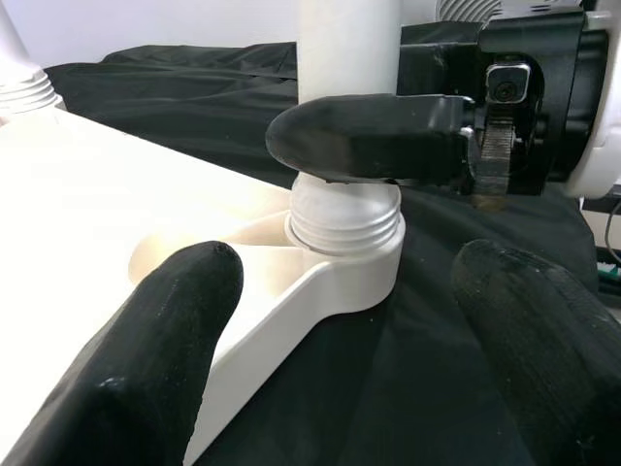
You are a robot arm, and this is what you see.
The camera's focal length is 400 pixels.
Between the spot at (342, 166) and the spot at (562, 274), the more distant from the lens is the spot at (342, 166).
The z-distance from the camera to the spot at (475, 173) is 114 millimetres.
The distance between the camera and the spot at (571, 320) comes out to 63 millimetres.
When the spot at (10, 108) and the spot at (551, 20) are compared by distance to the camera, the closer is the spot at (551, 20).
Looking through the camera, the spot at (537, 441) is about 67 millimetres away.
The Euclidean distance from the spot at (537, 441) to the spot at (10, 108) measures 414 millimetres.
